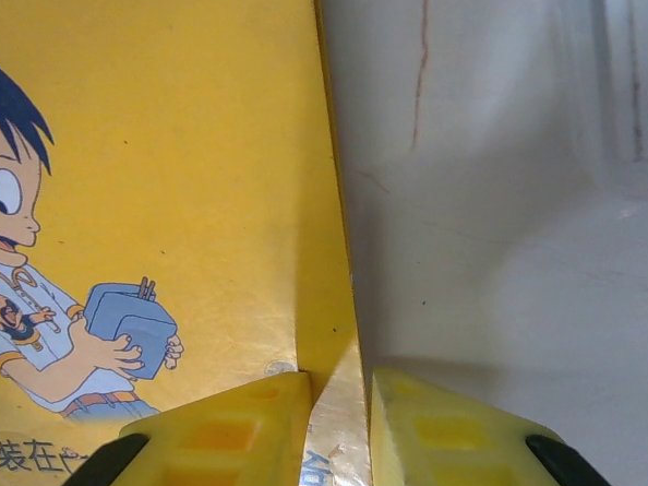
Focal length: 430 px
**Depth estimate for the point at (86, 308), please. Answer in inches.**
approx. 4.0 in

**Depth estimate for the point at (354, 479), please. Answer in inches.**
approx. 4.4 in

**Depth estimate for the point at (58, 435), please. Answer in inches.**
approx. 5.1 in

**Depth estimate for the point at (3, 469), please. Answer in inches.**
approx. 5.7 in

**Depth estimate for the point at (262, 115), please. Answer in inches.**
approx. 2.9 in

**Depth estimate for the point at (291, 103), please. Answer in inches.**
approx. 2.8 in

